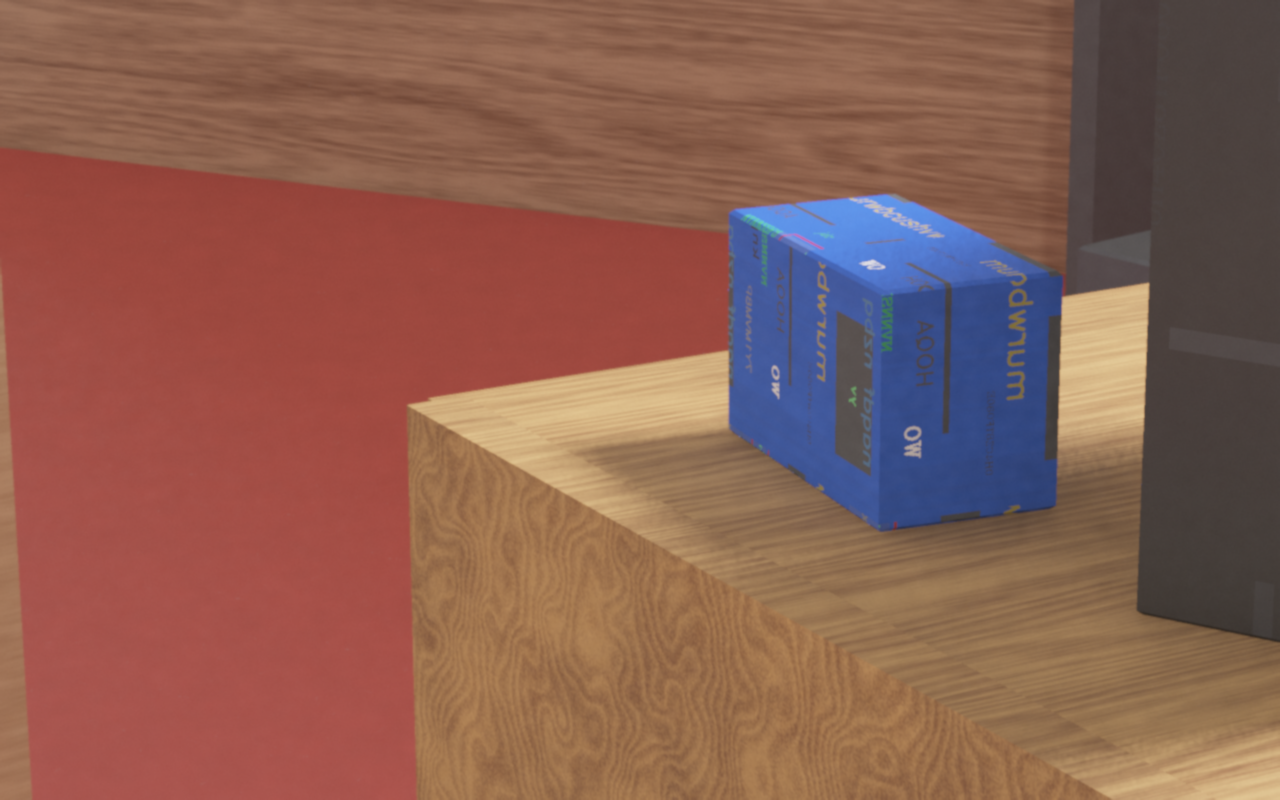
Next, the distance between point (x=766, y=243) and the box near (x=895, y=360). 0.05 m
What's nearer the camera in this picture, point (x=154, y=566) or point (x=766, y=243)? point (x=766, y=243)
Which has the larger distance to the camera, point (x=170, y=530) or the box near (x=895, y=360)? point (x=170, y=530)
